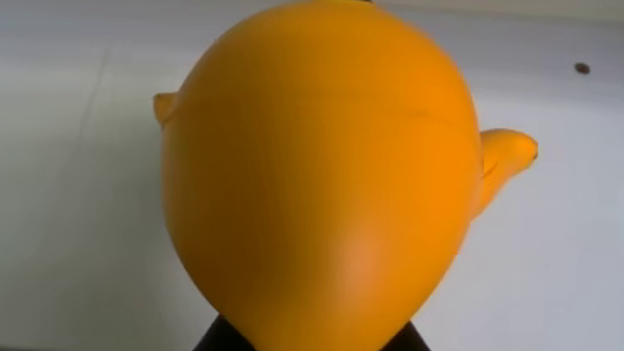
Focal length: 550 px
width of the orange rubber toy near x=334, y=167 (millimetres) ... 49
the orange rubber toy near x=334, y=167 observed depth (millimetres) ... 68
